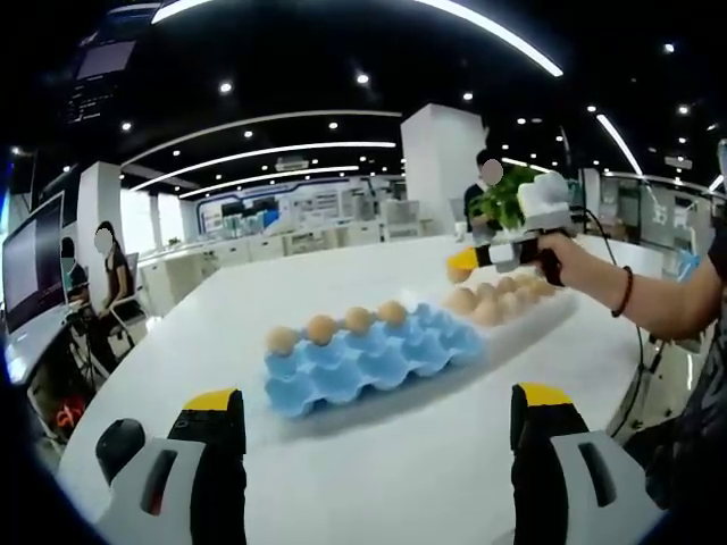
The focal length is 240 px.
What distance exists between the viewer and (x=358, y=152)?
568.0cm

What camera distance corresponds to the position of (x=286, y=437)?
0.559 feet

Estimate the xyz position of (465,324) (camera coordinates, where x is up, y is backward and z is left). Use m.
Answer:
(-0.055, -0.271, -0.110)

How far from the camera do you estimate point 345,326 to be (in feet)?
0.944

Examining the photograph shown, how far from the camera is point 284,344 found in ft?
0.848

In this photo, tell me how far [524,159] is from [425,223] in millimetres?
3792

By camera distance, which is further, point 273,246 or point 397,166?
point 397,166

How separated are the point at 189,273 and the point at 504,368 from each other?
3.604 meters

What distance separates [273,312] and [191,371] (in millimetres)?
221

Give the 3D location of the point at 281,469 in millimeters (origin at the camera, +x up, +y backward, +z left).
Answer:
(-151, -136, 72)

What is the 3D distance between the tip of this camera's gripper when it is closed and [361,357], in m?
0.111

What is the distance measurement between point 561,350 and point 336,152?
20.895 feet

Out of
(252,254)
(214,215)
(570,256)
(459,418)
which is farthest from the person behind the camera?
(214,215)

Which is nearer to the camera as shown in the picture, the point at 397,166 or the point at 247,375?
the point at 247,375

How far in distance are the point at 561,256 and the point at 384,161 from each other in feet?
22.508

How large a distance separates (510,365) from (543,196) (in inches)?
8.18

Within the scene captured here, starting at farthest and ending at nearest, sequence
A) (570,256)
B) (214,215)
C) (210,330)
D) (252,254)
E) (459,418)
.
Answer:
(214,215), (252,254), (210,330), (570,256), (459,418)

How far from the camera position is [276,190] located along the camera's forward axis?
213.01 inches

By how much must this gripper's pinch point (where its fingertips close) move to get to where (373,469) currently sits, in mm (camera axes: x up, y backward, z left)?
(-93, -15, -3)

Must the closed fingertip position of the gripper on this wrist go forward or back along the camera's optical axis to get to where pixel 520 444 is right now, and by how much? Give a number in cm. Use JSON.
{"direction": "back", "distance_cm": 6.7}

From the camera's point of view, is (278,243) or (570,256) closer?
(570,256)

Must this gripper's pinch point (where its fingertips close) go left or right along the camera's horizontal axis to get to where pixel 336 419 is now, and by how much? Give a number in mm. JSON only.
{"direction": "left", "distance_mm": 31}

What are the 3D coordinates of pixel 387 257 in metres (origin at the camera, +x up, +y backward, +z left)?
(0.077, -0.879, -0.055)

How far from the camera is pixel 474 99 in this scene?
9.350 ft

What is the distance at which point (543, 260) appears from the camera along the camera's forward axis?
0.859 feet

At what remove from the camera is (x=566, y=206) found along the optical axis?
222mm

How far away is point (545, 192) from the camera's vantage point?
0.228 m
